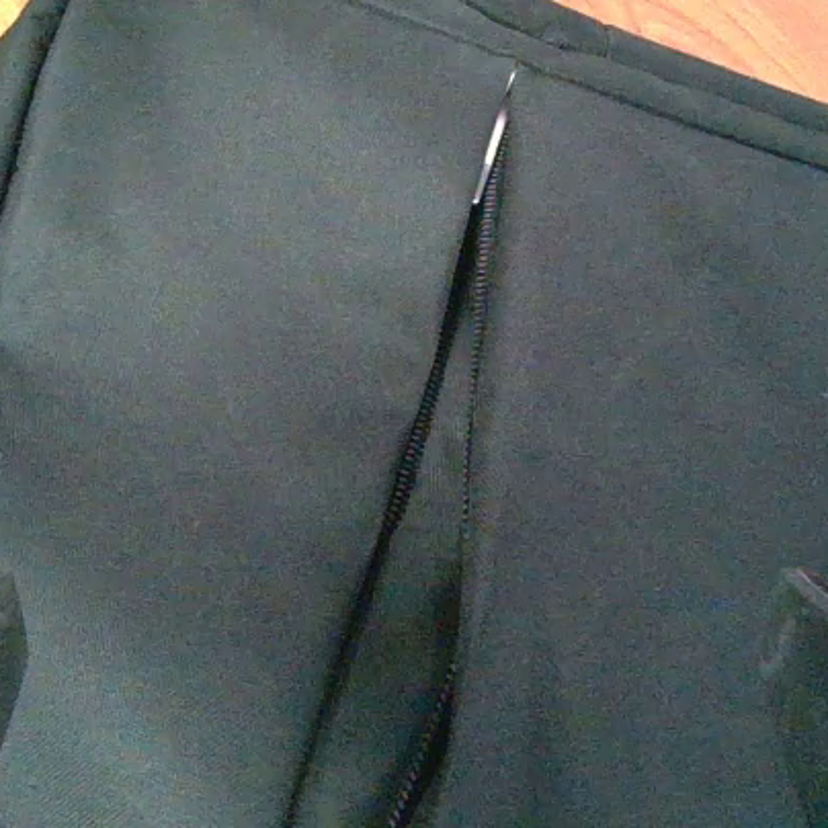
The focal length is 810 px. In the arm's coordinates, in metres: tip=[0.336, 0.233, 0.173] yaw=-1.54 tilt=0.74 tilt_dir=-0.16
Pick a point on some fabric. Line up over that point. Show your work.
Fabric: at (115, 365)
Going straight down, the gripper lands at: (332, 595)
Error right in the image ≈ -0.049 m
Error up in the image ≈ 0.048 m
Image right, in the arm's axes = (cos(yaw), sin(yaw)) = (cos(-1.54), sin(-1.54)) = (0.031, -1.000)
Image up, in the arm's axes = (-sin(yaw), cos(yaw)) = (1.000, 0.031)
Move = error right · image right + error up · image up = -0.049 · (0.031, -1.000) + 0.048 · (1.000, 0.031) = (0.046, 0.050) m
New position = tip + move = (0.336, 0.233) + (0.046, 0.050) = (0.382, 0.283) m
Length of the move = √(0.046² + 0.050²) = 0.068 m
Already lined up (within 0.02 m)? 0.068 ≥ 0.02, so no
